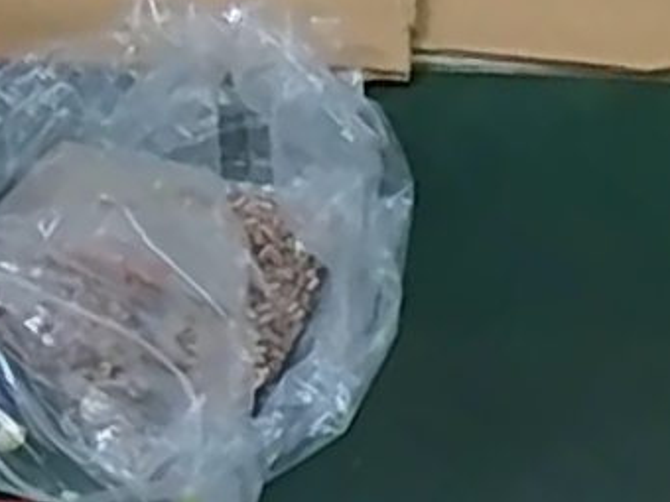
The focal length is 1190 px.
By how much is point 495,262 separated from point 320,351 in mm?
80

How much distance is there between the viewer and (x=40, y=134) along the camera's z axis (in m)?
0.501

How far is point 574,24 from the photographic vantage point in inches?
20.96

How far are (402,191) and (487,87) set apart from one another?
0.260 feet

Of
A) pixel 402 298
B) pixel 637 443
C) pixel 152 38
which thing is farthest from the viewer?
pixel 152 38

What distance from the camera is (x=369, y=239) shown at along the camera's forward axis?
17.73 inches

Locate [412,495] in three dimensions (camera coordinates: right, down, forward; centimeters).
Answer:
(2.6, 8.2, 39.4)

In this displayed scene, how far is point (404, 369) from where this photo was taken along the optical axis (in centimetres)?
41.8

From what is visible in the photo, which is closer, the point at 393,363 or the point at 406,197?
the point at 393,363

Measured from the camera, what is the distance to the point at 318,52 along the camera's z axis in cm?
49.8

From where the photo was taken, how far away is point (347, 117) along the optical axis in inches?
18.13

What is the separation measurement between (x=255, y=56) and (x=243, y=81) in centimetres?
1.1

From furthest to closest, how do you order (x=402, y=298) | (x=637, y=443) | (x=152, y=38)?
1. (x=152, y=38)
2. (x=402, y=298)
3. (x=637, y=443)

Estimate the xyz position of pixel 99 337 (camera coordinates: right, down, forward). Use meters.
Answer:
(-0.084, 0.032, 0.443)

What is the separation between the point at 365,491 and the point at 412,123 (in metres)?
0.172

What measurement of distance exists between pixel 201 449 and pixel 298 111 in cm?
13.2

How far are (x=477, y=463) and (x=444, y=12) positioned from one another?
0.229 metres

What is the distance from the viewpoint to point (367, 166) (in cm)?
45.4

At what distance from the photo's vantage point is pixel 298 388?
408mm

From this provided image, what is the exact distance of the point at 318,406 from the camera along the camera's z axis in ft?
1.335

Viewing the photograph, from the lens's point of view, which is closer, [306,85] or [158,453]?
[158,453]

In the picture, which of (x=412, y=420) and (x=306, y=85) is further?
(x=306, y=85)

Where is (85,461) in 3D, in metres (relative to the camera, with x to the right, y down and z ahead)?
(-0.082, 0.070, 0.406)
